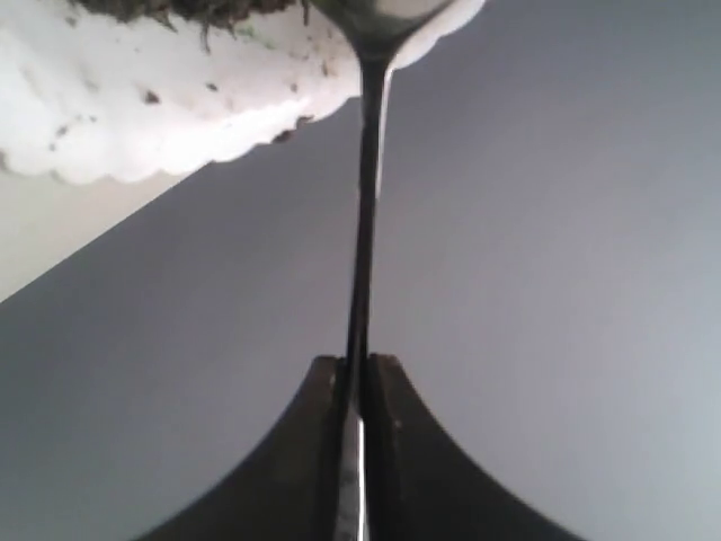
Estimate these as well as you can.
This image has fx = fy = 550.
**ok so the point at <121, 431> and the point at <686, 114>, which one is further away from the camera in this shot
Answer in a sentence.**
Given the point at <121, 431> and the point at <686, 114>, the farther one from the lens is the point at <121, 431>.

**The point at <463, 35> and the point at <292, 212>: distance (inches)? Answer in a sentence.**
The point at <292, 212> lies at a distance from the point at <463, 35> of about 12.0 inches.

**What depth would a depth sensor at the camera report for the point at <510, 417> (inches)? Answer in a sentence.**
From where the picture was taken, the point at <510, 417> is about 27.3 inches away.

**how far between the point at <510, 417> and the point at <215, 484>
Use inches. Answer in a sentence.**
The Euclidean distance from the point at <510, 417> to the point at <215, 484> measures 15.9 inches.

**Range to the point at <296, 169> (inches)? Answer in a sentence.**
The point at <296, 169> has a depth from the camera of 28.2 inches.

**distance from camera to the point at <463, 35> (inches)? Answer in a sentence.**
The point at <463, 35> is at a depth of 26.8 inches.

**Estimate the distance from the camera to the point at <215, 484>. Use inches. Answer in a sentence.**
The range from the camera to the point at <215, 484> is 29.9 inches.

